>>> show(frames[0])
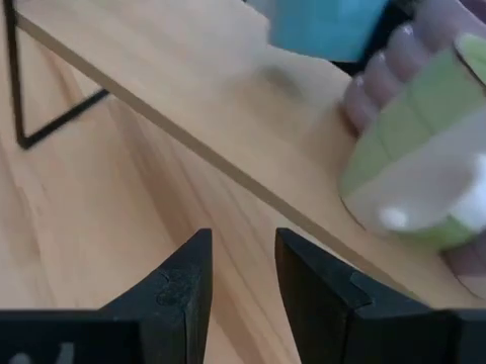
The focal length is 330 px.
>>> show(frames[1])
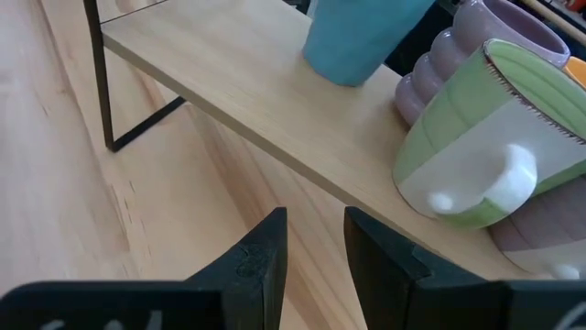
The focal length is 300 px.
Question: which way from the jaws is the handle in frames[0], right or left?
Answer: Right.

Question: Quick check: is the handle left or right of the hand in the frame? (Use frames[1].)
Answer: Right.

